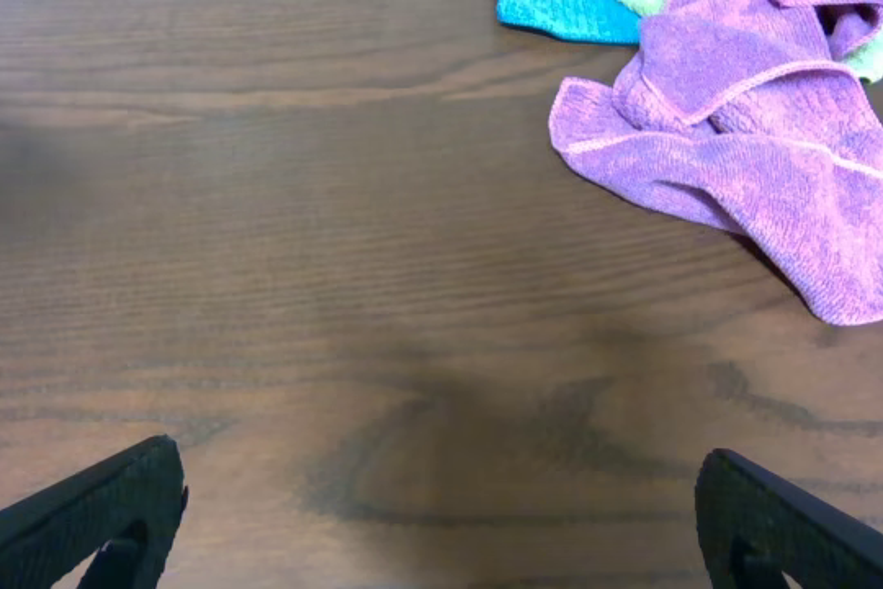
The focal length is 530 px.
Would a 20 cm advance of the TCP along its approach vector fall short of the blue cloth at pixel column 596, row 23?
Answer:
yes
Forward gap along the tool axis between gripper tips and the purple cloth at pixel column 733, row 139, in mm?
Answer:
About 176 mm along the axis.
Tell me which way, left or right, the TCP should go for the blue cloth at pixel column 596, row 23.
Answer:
Pretty sure it's right.
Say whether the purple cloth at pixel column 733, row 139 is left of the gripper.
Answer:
no
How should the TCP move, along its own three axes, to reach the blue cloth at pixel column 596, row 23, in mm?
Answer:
The fingertips will meet the blue cloth at pixel column 596, row 23 after a gripper-frame move of 102 mm to the right, 88 mm up and 315 mm forward.
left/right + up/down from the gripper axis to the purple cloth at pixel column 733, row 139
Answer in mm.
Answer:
You'd move 134 mm to the right and 35 mm up.
